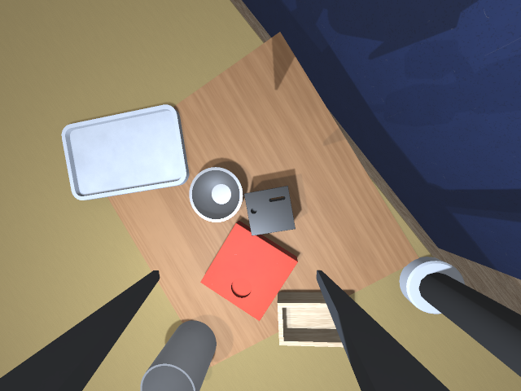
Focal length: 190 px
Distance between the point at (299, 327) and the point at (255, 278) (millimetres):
131
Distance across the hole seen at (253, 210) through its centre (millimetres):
10
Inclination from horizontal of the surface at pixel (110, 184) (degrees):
0
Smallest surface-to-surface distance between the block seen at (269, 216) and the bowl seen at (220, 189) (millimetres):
6
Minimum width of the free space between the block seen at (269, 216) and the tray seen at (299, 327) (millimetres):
125
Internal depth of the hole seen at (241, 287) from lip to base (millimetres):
7
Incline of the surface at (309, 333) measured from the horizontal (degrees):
90
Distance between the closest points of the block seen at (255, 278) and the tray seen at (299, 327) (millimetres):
6
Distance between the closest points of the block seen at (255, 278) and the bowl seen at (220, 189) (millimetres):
14
